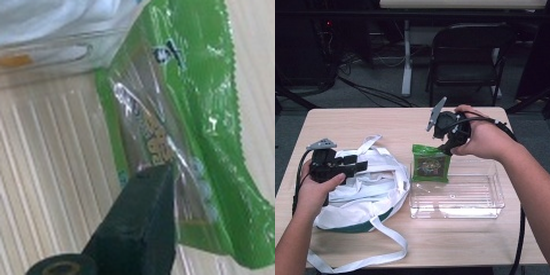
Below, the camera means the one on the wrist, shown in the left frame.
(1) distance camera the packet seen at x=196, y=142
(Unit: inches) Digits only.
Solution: 6.4
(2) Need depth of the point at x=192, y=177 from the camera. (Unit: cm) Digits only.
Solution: 17.1
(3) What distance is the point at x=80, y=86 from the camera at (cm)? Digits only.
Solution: 29.9
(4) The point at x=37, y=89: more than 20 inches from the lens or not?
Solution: no
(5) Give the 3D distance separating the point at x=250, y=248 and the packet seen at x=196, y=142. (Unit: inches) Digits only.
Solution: 1.8
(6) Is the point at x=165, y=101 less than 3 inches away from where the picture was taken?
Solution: no
